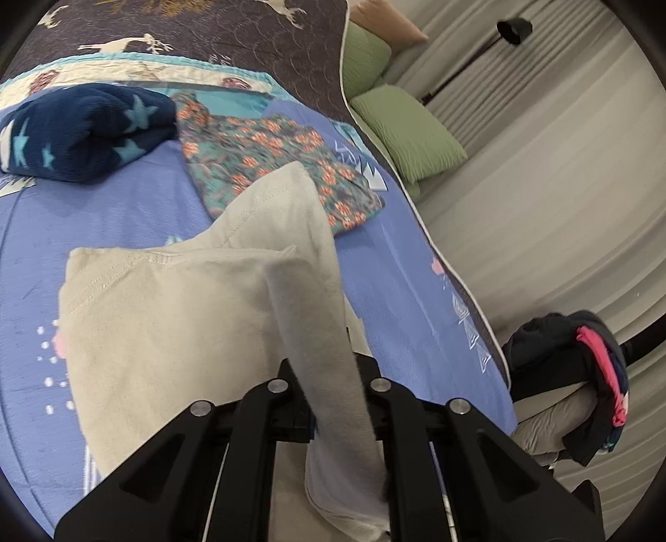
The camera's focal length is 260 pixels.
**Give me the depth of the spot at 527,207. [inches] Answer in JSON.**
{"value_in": 31.9}

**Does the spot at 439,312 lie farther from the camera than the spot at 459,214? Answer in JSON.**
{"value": false}

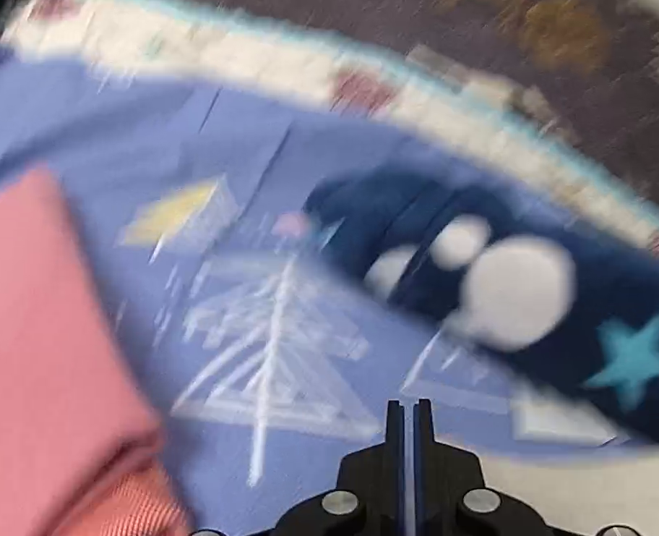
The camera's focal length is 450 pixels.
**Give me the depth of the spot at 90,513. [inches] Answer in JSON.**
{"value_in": 4.2}

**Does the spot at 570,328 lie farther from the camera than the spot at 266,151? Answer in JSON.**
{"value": false}

